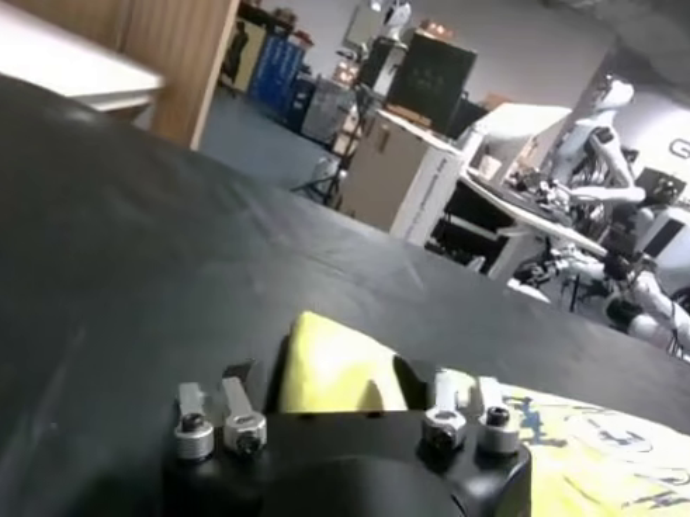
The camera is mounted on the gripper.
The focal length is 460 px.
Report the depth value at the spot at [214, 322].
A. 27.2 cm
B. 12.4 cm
A. 27.2 cm
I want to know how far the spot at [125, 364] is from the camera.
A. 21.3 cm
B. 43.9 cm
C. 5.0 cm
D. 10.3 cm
A. 21.3 cm
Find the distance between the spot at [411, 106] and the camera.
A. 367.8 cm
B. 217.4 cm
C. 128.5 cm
B. 217.4 cm
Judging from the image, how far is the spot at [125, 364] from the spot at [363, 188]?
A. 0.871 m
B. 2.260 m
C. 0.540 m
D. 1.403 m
D. 1.403 m
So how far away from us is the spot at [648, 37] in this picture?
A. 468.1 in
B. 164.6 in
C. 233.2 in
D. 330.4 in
C. 233.2 in
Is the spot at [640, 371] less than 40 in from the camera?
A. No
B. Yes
B. Yes
